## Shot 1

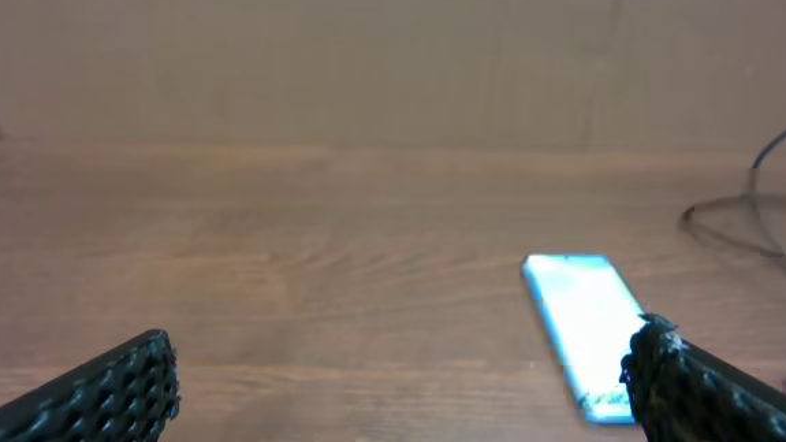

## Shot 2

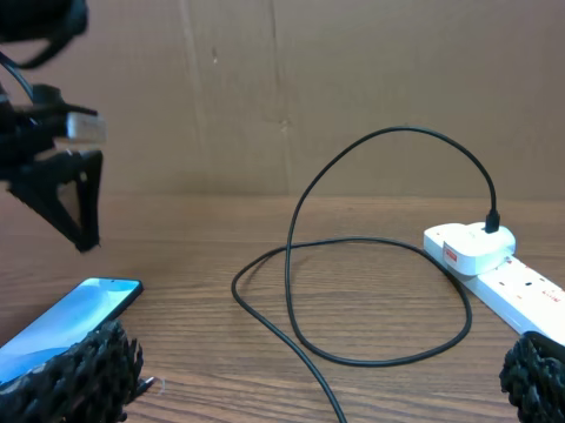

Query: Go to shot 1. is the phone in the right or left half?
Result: Right
